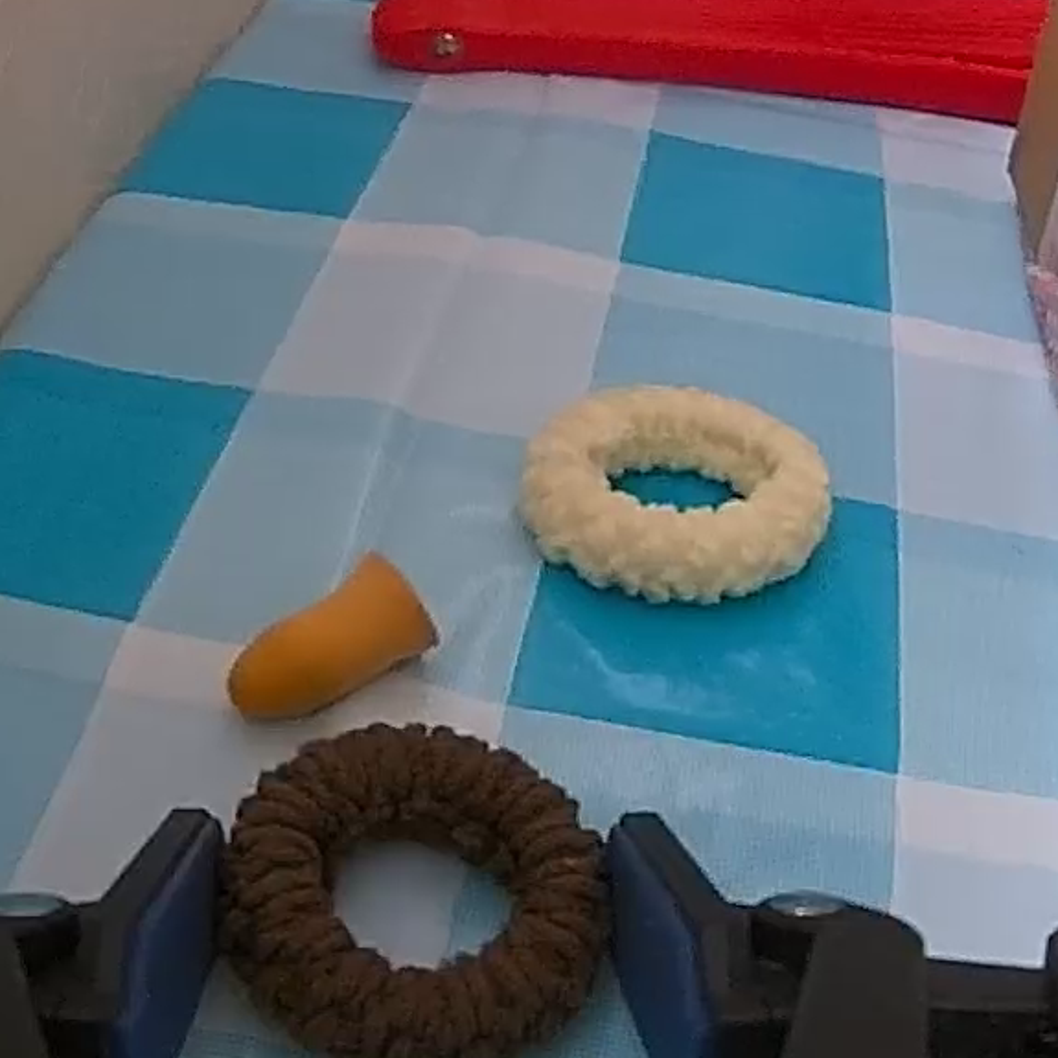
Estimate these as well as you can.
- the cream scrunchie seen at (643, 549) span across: 4.7 cm
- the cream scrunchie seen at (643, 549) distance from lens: 19.7 cm
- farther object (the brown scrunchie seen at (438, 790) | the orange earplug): the orange earplug
